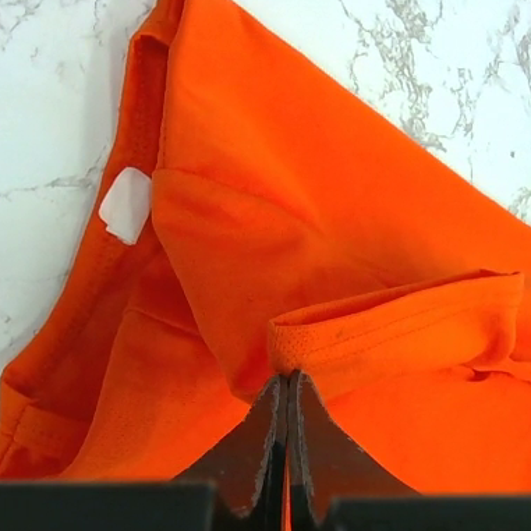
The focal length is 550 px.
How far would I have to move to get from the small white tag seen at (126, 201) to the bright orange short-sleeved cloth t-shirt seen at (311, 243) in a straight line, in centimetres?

Around 7.8 centimeters, point to point.

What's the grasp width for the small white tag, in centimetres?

About 1.6 centimeters across.

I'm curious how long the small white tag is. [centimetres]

Estimated 2.7 centimeters.

